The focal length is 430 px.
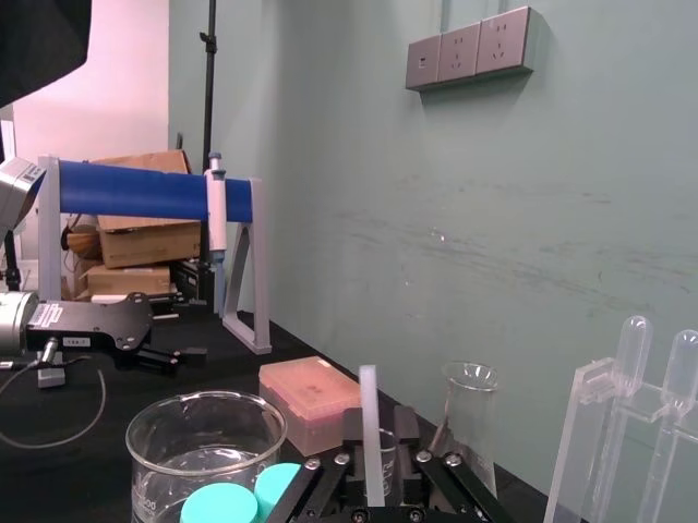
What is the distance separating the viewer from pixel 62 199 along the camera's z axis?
53.4cm

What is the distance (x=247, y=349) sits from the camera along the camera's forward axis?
2.305ft

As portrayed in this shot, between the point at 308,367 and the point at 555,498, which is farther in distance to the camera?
the point at 308,367

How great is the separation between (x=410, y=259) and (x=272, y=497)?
75.0 centimetres

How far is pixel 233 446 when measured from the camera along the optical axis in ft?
1.006

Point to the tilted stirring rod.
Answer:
(370, 428)

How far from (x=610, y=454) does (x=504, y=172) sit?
1.910 ft

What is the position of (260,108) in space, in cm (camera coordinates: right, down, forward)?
(-32.5, -55.8, 149.0)

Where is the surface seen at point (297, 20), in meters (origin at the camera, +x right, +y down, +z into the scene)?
(-0.168, -0.745, 1.277)

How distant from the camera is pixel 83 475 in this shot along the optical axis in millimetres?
379

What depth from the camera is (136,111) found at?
7.979 feet

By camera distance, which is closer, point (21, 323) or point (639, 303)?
point (21, 323)

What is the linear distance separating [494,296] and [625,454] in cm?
29.7

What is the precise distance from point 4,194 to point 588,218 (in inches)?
26.65

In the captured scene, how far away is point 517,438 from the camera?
2.386ft

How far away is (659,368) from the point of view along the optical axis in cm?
56.2

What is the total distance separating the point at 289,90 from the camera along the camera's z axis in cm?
132.5

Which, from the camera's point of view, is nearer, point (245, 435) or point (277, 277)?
point (245, 435)
